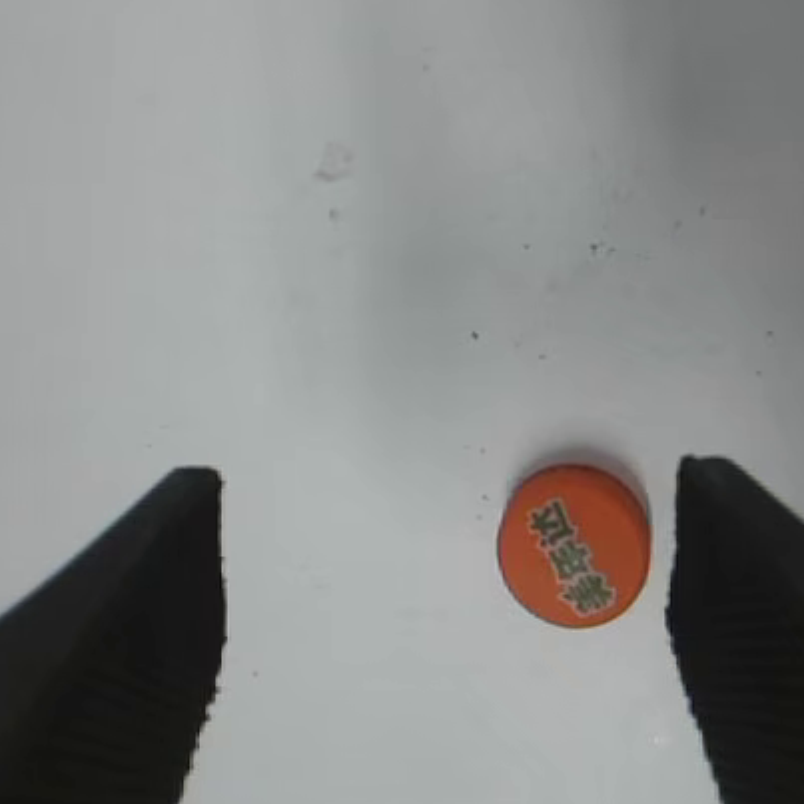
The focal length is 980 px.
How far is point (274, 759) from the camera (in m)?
0.199
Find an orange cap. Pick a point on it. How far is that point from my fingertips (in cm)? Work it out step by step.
Where the fingertips would meet: pixel (450, 534), depth ≈ 12.1 cm
Orange cap: pixel (577, 529), depth ≈ 16.9 cm
Forward = object depth − fingertip depth = 16.9 − 12.1 = 4.8 cm
Right of the fingertips ≈ 2.2 cm
Down from the fingertips ≈ 0.9 cm
Total distance = √(forward² + right² + down²) = √(4.8² + 2.2² + 0.9²) = 5.4 cm
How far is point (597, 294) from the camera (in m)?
0.177
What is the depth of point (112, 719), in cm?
8.5
